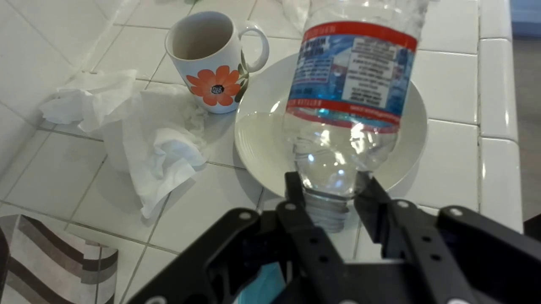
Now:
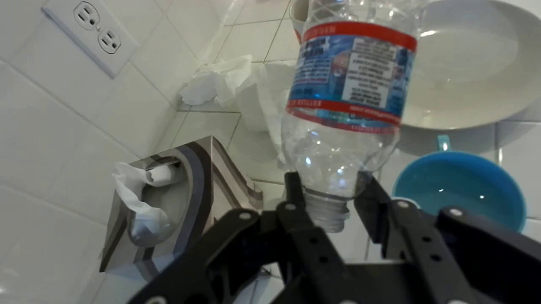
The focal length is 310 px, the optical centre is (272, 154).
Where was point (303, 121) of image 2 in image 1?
moved
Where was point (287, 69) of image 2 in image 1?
[170, 98]
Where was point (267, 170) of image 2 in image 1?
[128, 224]
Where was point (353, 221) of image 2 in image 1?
hidden
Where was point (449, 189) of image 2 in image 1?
hidden
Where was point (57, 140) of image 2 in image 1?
out of view
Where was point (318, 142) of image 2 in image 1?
moved
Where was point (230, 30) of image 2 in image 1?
[120, 31]
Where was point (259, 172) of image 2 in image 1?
[118, 226]
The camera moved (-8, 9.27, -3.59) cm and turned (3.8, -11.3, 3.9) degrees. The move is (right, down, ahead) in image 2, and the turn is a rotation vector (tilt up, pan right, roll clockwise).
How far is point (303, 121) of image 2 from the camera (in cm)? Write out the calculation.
In image 1: it moved, so can't triangulate
Estimated depth ≈ 14.6 cm
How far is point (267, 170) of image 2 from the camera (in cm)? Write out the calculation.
In image 1: (128, 224)
Lens distortion: small
With the camera's turn undone = (128, 224) rotated by (-3.8, 11.3, -3.9) degrees = (200, 248)
Shift in y = 248 − 170 = 78 px
Pixels from centre = 248 − 154 = 94 px
Depth = (focal length × move down − pixels from centre × move ahead) / shift = (310 × 9.27 − 94 × (-3.59)) / 78 = (2873.7 − (-337.46)) / 78 = 3211.16 / 78 = 41.2 cm
